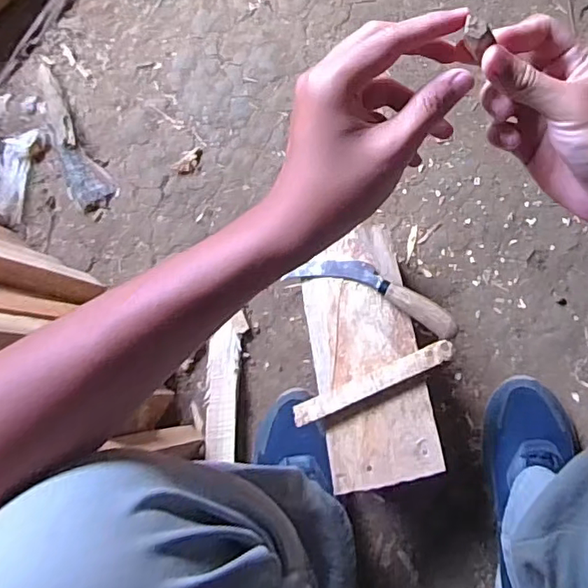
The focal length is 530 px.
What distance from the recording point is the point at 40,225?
870mm

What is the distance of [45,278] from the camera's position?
71.1cm

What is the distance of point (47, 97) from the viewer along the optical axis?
2.894 feet

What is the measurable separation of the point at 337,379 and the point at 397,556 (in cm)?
24.2

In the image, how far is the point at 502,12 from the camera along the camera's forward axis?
0.775 metres

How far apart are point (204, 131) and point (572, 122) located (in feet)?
2.195

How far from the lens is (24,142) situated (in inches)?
34.71

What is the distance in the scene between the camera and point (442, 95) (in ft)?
0.870

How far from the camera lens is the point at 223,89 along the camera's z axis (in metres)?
0.840

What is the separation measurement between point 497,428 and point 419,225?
28.2 cm

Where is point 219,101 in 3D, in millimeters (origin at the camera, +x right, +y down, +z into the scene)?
(-116, -313, 840)

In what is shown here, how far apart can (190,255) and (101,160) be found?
0.630 metres

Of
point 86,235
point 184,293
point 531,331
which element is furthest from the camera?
point 86,235

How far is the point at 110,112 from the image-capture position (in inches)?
34.00

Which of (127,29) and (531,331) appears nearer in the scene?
(531,331)

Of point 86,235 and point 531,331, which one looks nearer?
point 531,331

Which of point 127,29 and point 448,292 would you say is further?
point 127,29

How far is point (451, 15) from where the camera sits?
252 mm

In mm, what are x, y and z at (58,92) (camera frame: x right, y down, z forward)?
(-367, -332, 882)

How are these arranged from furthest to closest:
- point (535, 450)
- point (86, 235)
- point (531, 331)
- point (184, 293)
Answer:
point (86, 235)
point (531, 331)
point (535, 450)
point (184, 293)

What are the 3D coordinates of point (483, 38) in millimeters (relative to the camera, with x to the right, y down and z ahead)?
(100, -137, 249)

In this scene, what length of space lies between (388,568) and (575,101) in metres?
0.610

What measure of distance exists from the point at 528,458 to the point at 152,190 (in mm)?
628
